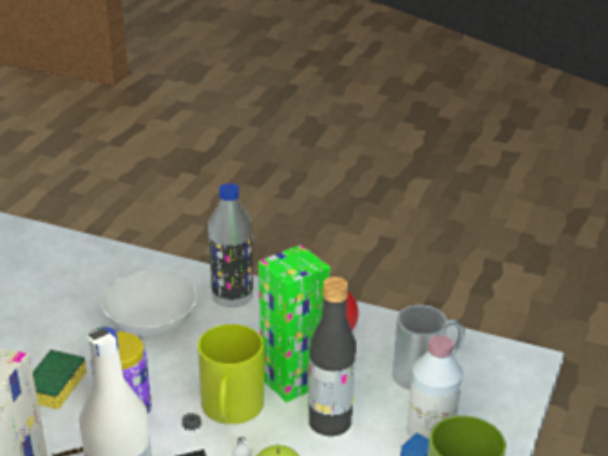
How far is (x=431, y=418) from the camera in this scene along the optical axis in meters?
1.325

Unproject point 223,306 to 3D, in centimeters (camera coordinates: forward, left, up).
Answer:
(160.7, 12.6, -12.5)

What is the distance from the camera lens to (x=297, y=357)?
54.67 inches

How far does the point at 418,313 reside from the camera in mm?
1455

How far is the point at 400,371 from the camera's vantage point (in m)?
1.441

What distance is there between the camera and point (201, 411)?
4.601 feet

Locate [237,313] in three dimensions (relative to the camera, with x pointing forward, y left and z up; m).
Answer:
(1.592, 0.103, -0.135)

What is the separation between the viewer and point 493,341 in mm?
1545

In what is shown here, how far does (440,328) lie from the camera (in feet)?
4.739

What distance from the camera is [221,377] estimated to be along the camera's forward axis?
1327 mm

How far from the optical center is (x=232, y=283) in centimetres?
158.0
